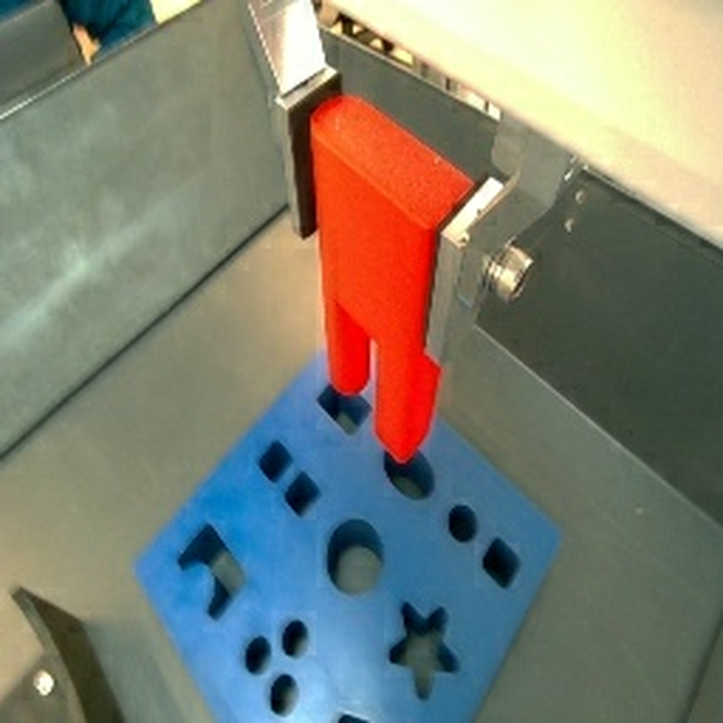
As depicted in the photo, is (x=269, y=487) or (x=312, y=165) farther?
(x=269, y=487)

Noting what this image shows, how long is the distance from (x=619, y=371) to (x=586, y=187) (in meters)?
0.126

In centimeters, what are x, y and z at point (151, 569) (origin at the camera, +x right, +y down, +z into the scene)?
(-15.2, 11.7, 32.8)

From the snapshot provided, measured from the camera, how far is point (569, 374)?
1.357ft

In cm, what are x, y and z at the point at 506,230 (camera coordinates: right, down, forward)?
(3.7, -2.3, 10.5)

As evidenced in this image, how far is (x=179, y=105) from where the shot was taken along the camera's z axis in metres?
0.489

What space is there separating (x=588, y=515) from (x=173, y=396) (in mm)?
403

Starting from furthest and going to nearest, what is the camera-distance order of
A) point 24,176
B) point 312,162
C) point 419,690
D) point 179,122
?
point 179,122
point 24,176
point 419,690
point 312,162

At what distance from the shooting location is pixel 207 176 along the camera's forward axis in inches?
20.51

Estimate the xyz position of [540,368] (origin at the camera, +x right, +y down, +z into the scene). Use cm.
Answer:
(18.6, 0.5, 43.5)

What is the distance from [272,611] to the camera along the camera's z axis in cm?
31.0

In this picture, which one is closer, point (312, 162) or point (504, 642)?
point (312, 162)

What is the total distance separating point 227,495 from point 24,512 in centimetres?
21.7

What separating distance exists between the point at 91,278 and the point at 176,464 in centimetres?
18.1

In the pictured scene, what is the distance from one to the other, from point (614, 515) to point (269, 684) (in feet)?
0.977

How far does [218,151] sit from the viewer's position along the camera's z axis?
1.723ft

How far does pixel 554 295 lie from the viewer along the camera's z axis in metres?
0.391

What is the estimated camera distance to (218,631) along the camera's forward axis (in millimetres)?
307

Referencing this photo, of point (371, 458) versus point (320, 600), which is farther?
point (371, 458)

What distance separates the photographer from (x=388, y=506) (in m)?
0.339

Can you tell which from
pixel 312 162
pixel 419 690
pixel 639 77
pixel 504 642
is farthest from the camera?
pixel 419 690

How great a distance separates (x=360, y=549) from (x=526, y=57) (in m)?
0.338

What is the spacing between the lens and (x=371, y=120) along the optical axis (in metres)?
0.128
